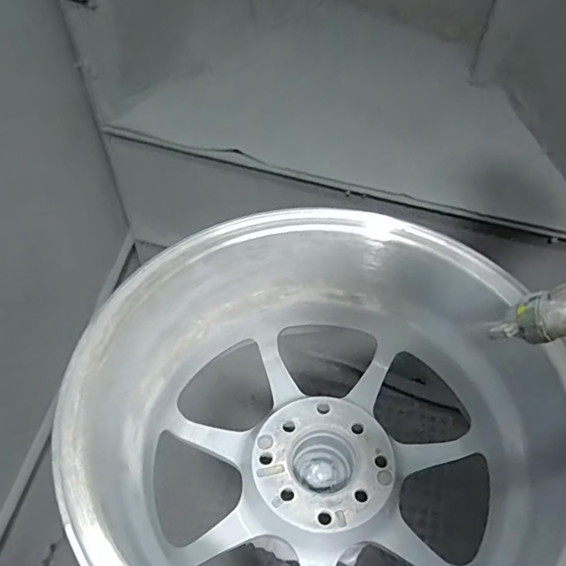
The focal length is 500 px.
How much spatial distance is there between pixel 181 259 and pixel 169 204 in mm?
816

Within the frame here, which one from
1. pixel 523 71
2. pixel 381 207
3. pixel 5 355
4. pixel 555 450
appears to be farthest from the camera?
pixel 523 71

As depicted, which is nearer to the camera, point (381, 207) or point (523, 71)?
point (381, 207)

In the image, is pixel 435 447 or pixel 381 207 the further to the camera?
pixel 381 207

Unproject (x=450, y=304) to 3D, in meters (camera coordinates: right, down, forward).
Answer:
(0.168, 0.025, 0.498)

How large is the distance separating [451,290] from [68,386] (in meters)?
0.352

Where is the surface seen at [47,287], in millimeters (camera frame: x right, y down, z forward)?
(-463, 20, 1039)

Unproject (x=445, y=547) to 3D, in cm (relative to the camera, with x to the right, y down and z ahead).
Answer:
(46.1, 75.2, 129.2)

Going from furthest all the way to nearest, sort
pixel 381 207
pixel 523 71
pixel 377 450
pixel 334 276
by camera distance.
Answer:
1. pixel 523 71
2. pixel 381 207
3. pixel 334 276
4. pixel 377 450

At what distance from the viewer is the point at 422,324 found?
52.8 cm

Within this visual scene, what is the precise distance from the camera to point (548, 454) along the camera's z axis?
1.374 ft

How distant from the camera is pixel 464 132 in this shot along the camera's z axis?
132.5 cm

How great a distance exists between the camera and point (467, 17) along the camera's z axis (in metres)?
1.275

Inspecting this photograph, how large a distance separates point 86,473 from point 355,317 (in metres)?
0.331

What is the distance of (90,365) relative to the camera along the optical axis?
387 mm

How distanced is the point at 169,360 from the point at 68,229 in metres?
0.688

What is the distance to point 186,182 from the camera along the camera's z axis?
119.0 cm

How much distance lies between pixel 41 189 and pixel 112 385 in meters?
0.726

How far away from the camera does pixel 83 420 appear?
1.173ft

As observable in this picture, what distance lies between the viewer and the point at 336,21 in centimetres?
139.3

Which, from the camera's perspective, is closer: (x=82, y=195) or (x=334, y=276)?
(x=334, y=276)

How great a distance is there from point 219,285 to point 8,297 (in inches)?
24.62

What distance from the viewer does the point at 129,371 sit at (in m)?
0.432
